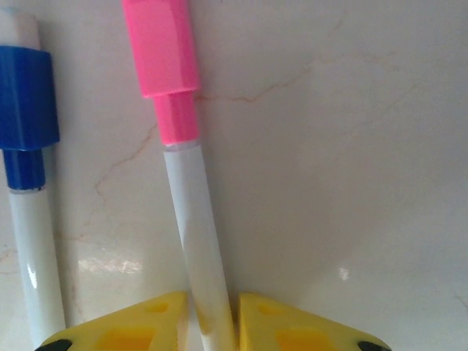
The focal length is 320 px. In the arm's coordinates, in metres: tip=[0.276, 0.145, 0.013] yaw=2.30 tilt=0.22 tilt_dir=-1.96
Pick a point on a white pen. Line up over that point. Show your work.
White pen: at (198, 243)
Where the gripper would land: (212, 307)
Gap right in the image ≈ -0.003 m
Gap up in the image ≈ 0.022 m
Image right, in the arm's axes = (cos(yaw), sin(yaw)) = (cos(2.30), sin(2.30)) = (-0.666, 0.746)
Image up, in the arm's axes = (-sin(yaw), cos(yaw)) = (-0.746, -0.666)
Move = gap right × image right + gap up × image up = -0.003 × (-0.666, 0.746) + 0.022 × (-0.746, -0.666) = (-0.014, -0.017) m
Goal = tip + move = (0.276, 0.145) + (-0.014, -0.017) = (0.262, 0.128) m
Length of the move = √((-0.014)² + (-0.017)²) = 0.022 m
Lined up already (within 0.02 m)? 0.022 ≥ 0.02, so no
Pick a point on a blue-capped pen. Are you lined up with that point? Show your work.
Blue-capped pen: at (14, 97)
Where the gripper would land: (212, 307)
Gap right in the image ≈ -0.044 m
Gap up in the image ≈ 0.059 m
Image right, in the arm's axes = (cos(yaw), sin(yaw)) = (cos(2.30), sin(2.30)) = (-0.666, 0.746)
Image up, in the arm's axes = (-sin(yaw), cos(yaw)) = (-0.746, -0.666)
Move = gap right × image right + gap up × image up = -0.044 × (-0.666, 0.746) + 0.059 × (-0.746, -0.666) = (-0.015, -0.072) m
Goal = tip + move = (0.276, 0.145) + (-0.015, -0.072) = (0.261, 0.073) m
Length of the move = √((-0.015)² + (-0.072)²) = 0.074 m
Lined up (within 0.02 m)? 0.074 ≥ 0.02, so no
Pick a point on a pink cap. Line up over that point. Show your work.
Pink cap: at (160, 46)
Where the gripper would land: (212, 307)
Gap right in the image ≈ -0.010 m
Gap up in the image ≈ 0.070 m
Image right, in the arm's axes = (cos(yaw), sin(yaw)) = (cos(2.30), sin(2.30)) = (-0.666, 0.746)
Image up, in the arm's axes = (-sin(yaw), cos(yaw)) = (-0.746, -0.666)
Move = gap right × image right + gap up × image up = -0.010 × (-0.666, 0.746) + 0.070 × (-0.746, -0.666) = (-0.046, -0.054) m
Goal = tip + move = (0.276, 0.145) + (-0.046, -0.054) = (0.230, 0.091) m
Length of the move = √((-0.046)² + (-0.054)²) = 0.071 m
Lined up already (within 0.02 m)? 0.071 ≥ 0.02, so no
